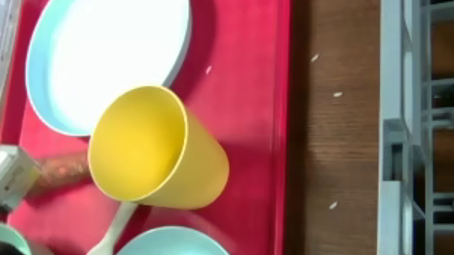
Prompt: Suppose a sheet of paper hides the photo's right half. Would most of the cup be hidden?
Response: no

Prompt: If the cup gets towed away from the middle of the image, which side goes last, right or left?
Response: right

